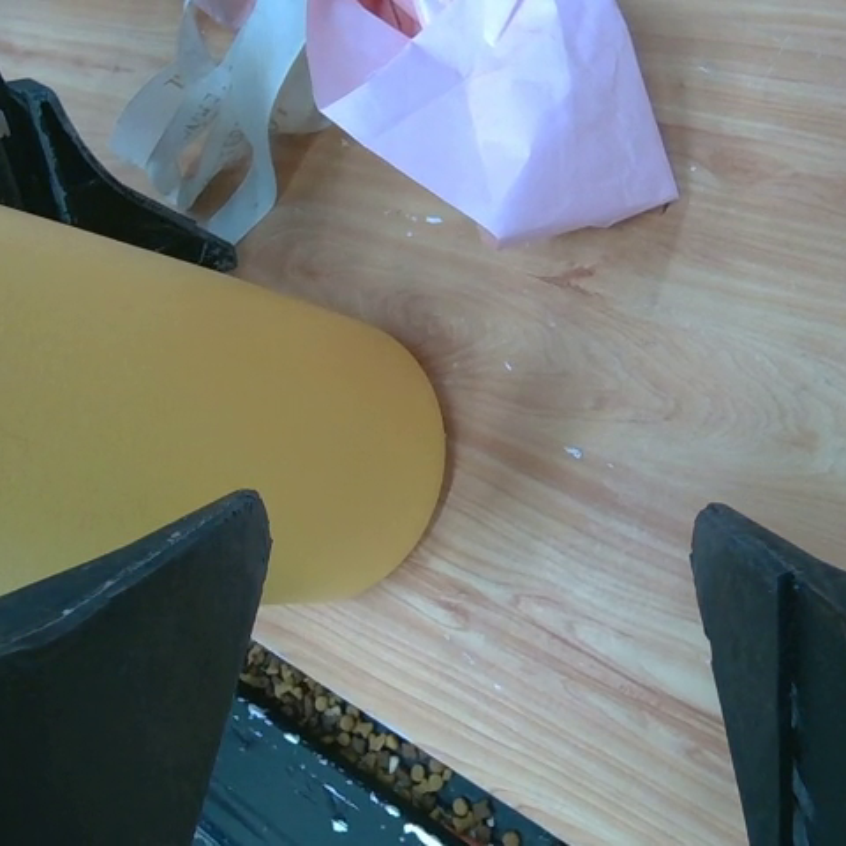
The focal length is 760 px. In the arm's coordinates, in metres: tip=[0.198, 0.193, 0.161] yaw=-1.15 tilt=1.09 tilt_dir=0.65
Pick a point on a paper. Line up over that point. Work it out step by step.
Paper: at (485, 89)
Going straight down, the gripper lands at: (655, 526)
Offset right in the image ≈ -0.034 m
Offset up in the image ≈ 0.144 m
Image right, in the arm's axes = (cos(yaw), sin(yaw)) = (cos(-1.15), sin(-1.15)) = (0.408, -0.913)
Image up, in the arm's axes = (-sin(yaw), cos(yaw)) = (0.913, 0.408)
Move = offset right × image right + offset up × image up = -0.034 × (0.408, -0.913) + 0.144 × (0.913, 0.408) = (0.118, 0.090) m
Target = tip + move = (0.198, 0.193) + (0.118, 0.090) = (0.316, 0.283) m
Distance to move = √(0.118² + 0.090²) = 0.148 m
Lined up already (within 0.02 m)? 0.148 ≥ 0.02, so no
